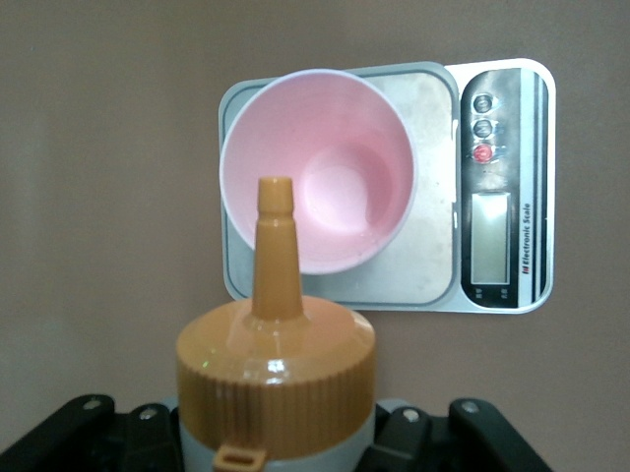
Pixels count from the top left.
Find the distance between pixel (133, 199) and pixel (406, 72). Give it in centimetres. Roughly 22 centimetres.
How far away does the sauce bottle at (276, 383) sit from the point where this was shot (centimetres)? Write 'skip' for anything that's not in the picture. Roughly 8 centimetres.
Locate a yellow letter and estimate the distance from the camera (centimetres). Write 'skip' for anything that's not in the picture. skip
